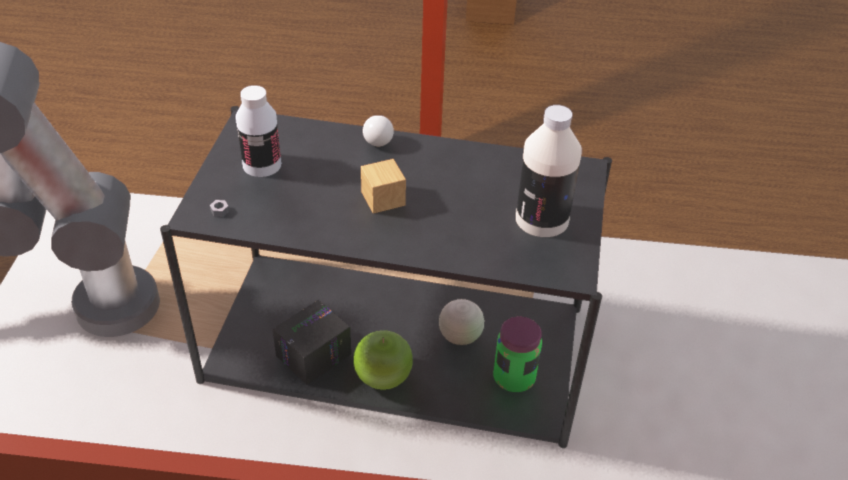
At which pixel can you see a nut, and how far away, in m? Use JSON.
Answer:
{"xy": [219, 205], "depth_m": 1.140}

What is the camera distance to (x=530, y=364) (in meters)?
1.263

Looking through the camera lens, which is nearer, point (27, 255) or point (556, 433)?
point (556, 433)

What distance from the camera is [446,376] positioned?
4.345ft

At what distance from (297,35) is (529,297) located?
2518 mm

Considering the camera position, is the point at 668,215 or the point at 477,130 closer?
the point at 668,215

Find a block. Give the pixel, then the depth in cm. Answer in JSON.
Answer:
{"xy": [383, 186], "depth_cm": 111.9}

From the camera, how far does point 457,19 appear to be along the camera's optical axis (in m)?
3.810

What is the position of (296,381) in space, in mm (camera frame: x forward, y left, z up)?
(1311, 181, -201)

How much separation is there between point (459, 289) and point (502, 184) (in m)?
0.302

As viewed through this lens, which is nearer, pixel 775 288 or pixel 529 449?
pixel 529 449

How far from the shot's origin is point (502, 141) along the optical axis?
10.585 feet

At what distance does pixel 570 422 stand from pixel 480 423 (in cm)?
12.8

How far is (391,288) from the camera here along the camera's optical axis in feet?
4.744

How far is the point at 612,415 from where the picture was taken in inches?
51.07

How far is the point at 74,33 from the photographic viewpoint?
3660 mm

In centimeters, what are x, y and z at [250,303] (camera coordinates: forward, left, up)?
(141.6, 26.6, -9.7)

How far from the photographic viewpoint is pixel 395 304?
1.422 m

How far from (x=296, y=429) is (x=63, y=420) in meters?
0.320
